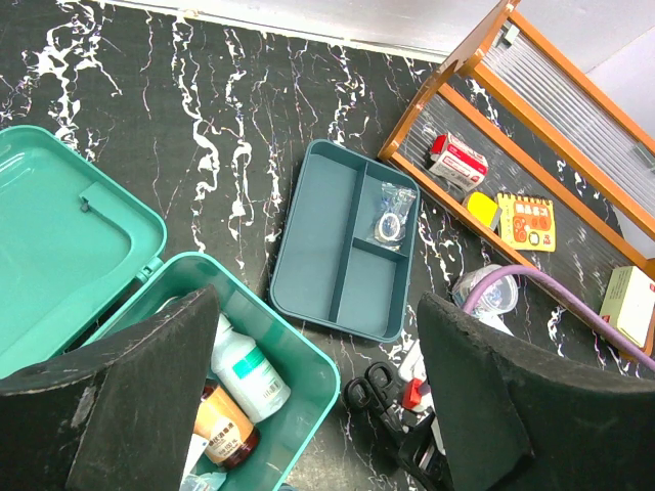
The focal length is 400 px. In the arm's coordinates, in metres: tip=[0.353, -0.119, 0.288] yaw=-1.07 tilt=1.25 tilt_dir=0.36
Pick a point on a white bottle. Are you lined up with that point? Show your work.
White bottle: pixel (239, 363)
Spot straight below the gripper: (205, 355)
Offset right in the image ≈ 0.023 m
Offset up in the image ≈ -0.009 m
Image right, in the arm's axes = (cos(yaw), sin(yaw)) = (cos(-1.07), sin(-1.07)) = (0.480, -0.877)
Image up, in the arm's axes = (-sin(yaw), cos(yaw)) = (0.877, 0.480)
Move = offset right × image right + offset up × image up = 0.023 × (0.480, -0.877) + (-0.009) × (0.877, 0.480) = (0.003, -0.024) m
Goal = tip + move = (0.353, -0.119) + (0.003, -0.024) = (0.356, -0.143) m
Distance to move = √(0.003² + (-0.024)²) = 0.024 m
Lined up (within 0.02 m)? 0.024 ≥ 0.02, so no
